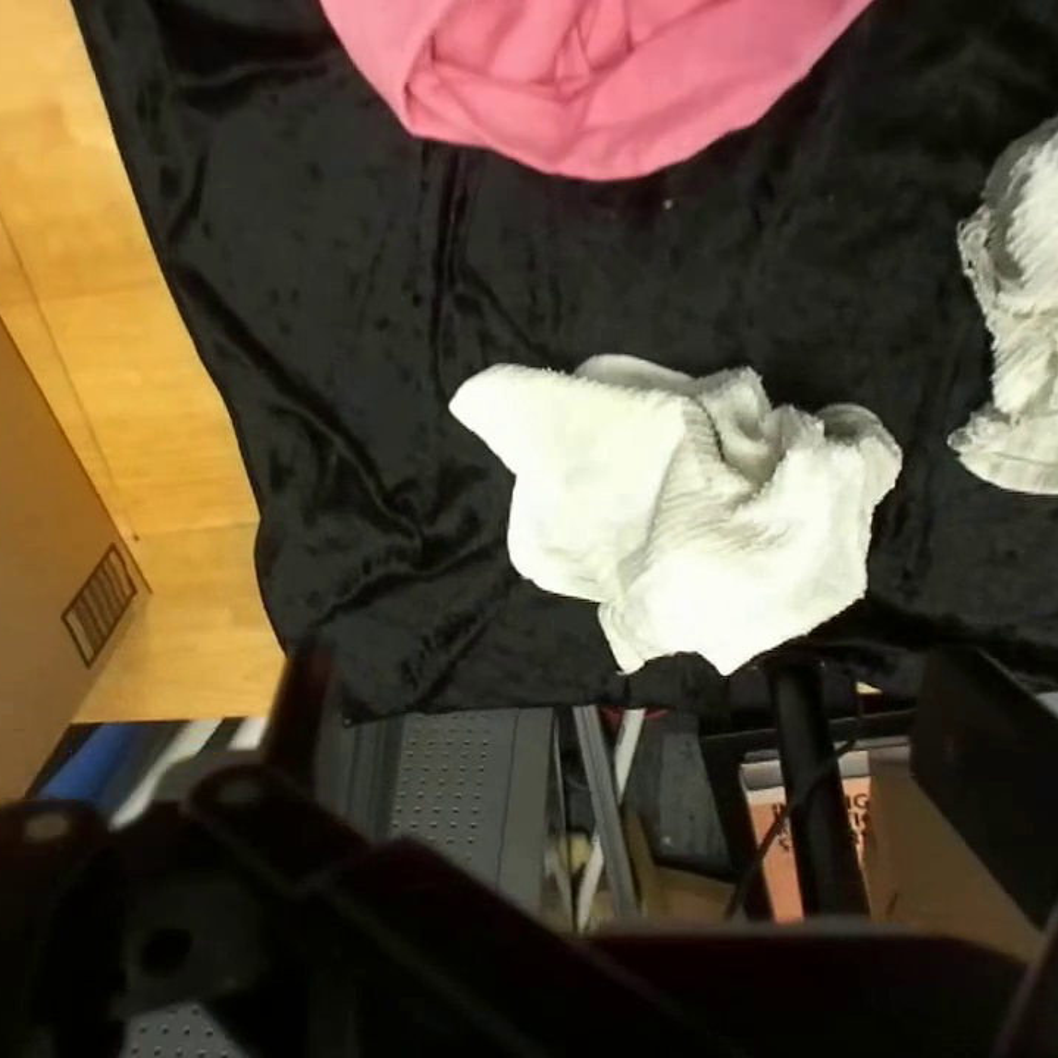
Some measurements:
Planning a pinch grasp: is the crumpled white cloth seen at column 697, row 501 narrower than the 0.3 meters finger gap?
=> Yep.
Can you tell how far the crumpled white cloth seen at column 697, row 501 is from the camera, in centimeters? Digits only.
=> 51.5
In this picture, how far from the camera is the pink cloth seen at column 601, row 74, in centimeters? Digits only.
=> 45.3
